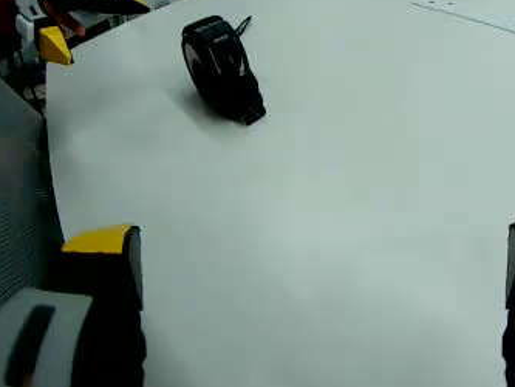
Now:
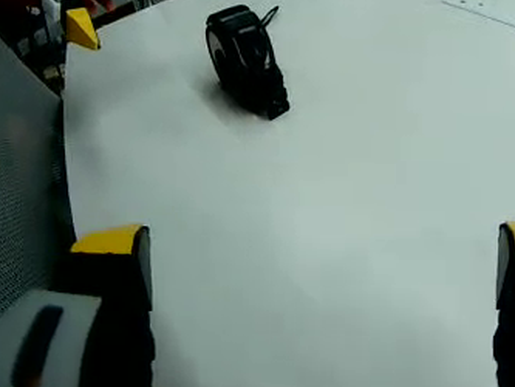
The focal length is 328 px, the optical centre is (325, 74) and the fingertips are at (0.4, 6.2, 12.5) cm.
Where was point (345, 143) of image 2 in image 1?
[323, 144]
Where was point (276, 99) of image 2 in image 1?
[253, 105]
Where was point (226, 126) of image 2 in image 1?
[206, 133]
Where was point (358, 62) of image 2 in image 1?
[331, 66]
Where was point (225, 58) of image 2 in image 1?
[201, 67]
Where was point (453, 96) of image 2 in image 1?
[429, 94]
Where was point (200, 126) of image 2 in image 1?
[179, 134]
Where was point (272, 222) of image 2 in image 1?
[257, 222]
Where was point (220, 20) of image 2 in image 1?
[195, 31]
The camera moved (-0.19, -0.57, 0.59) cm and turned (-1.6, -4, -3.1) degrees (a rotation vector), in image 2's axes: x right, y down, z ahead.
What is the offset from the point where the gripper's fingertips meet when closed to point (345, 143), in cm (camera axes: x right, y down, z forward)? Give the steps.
In image 1: (323, 144)
Lens distortion: small
Corrected for the turn = (323, 144) rotated by (1.6, 4, 3.1) degrees = (342, 135)
Shift in y = 135 - 143 = -8 px, too small to triangulate
Depth by eye ~ 26.2 cm
Right of the camera = (x - centre x) * depth / focal length = (345 - 325) * 26.2 / 328 = 1.6 cm
Down from the camera = (y - centre y) * depth / focal length = (143 - 74) * 26.2 / 328 = 5.5 cm
Offset = (right, down, depth) - fingertips = (1.6, 5.5, 26.2) - (0.4, 6.2, 12.5) = (1.2, -0.7, 13.7) cm
Would the fingertips close on that exact spot? no
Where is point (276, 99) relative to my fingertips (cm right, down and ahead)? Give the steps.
In image 1: (253, 105)
Lens distortion: small
Corrected for the turn = (253, 105) rotated by (1.6, 4, 3.1) degrees = (275, 92)
Shift in y = 92 - 99 = -7 px, too small to triangulate
Depth by eye ~ 29.5 cm
Right of the camera = (x - centre x) * depth / focal length = (276 - 325) * 29.5 / 328 = -4.4 cm
Down from the camera = (y - centre y) * depth / focal length = (99 - 74) * 29.5 / 328 = 2.2 cm
Offset = (right, down, depth) - fingertips = (-4.4, 2.2, 29.5) - (0.4, 6.2, 12.5) = (-4.8, -4.0, 17.0) cm
Would the fingertips close on that exact spot? no
